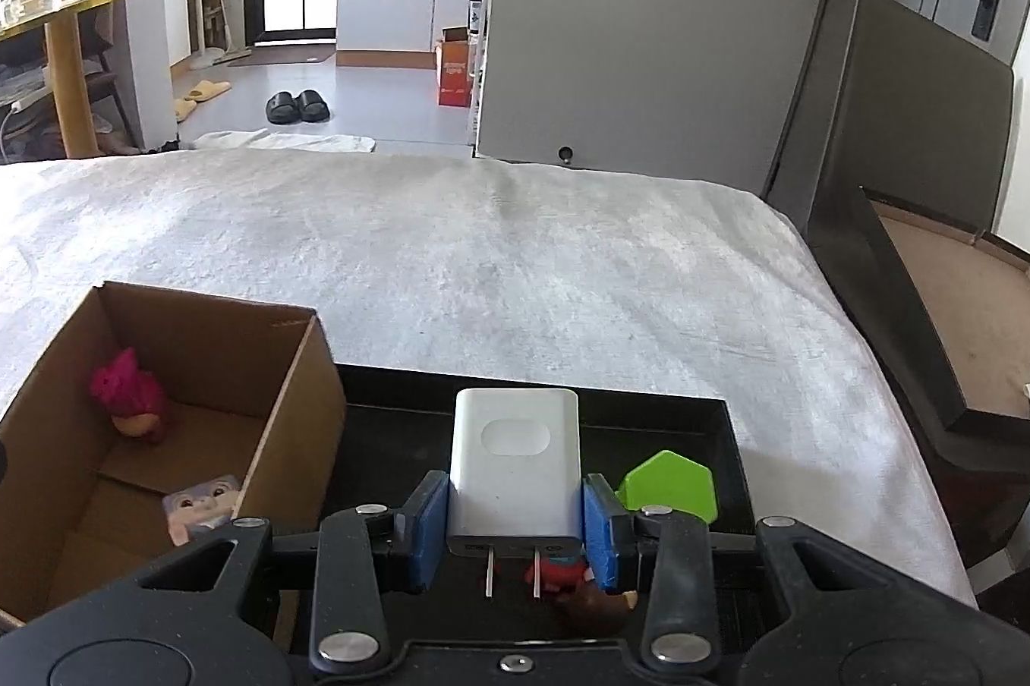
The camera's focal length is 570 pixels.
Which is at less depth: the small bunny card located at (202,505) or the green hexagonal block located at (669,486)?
the small bunny card
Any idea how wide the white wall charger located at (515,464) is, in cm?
3.1 cm
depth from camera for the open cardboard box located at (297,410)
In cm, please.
24.0 cm
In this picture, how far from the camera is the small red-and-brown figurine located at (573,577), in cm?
26.9 cm
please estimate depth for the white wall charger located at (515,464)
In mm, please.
133 mm
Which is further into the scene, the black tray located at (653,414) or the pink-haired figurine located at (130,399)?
the black tray
